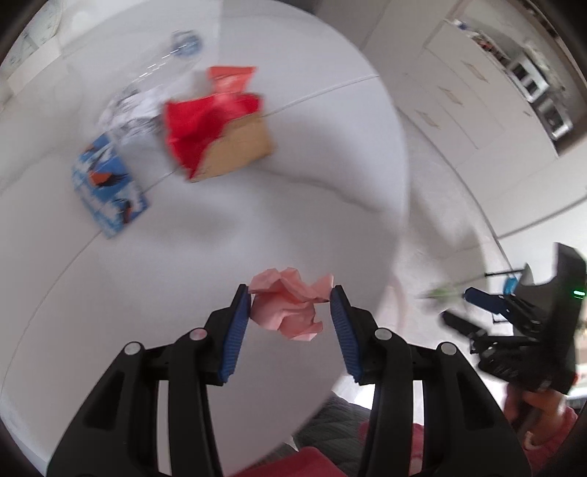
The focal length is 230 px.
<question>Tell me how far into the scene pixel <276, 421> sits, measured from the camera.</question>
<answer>around 14.2 centimeters</answer>
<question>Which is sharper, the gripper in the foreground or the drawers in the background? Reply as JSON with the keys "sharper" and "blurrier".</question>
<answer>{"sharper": "gripper", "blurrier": "drawers"}</answer>
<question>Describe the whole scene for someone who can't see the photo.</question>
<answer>A black two-fingered gripper is over a white surface with a rounded edge, with crumpled items in blue, red, brown and clear material lying further back. White drawers and pale flooring are visible beyond the edge. Another dark mechanical device and part of a person's hand show at the right.</answer>
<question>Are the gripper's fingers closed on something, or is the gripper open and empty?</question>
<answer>The gripper is closed on a crumpled pink item.</answer>
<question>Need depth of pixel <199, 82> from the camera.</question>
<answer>around 21.7 centimeters</answer>
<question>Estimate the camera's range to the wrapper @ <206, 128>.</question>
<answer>around 16.9 centimeters</answer>
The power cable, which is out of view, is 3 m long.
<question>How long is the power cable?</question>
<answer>The power cable is 3 m long.</answer>
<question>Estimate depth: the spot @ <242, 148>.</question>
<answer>around 16.0 centimeters</answer>
